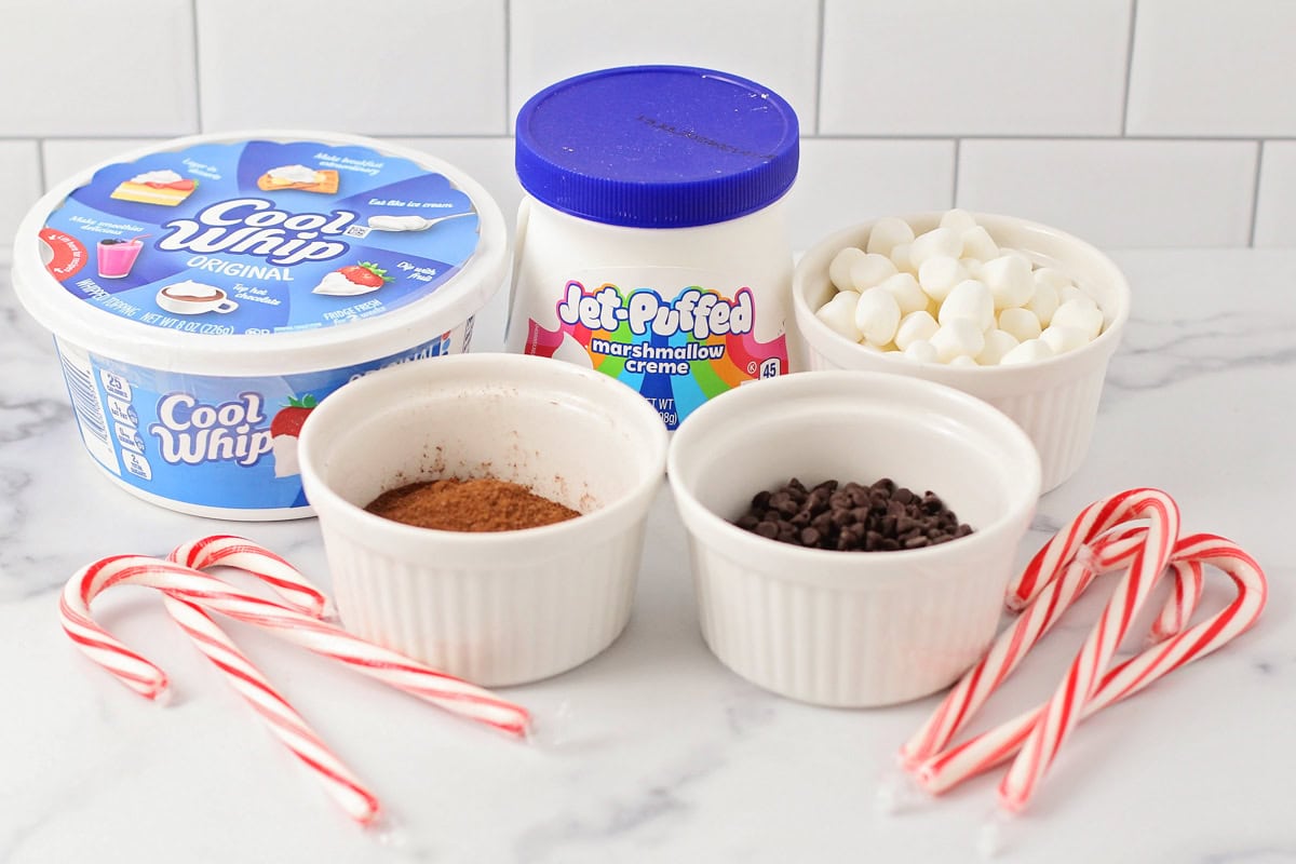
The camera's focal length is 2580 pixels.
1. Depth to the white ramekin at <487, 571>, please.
65.8 cm.
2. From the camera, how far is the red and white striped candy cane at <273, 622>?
68.8 cm.
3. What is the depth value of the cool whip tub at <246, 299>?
73.6 cm.
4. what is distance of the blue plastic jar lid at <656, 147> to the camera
75.2 cm.
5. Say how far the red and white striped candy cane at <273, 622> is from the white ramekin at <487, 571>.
6.8 cm.
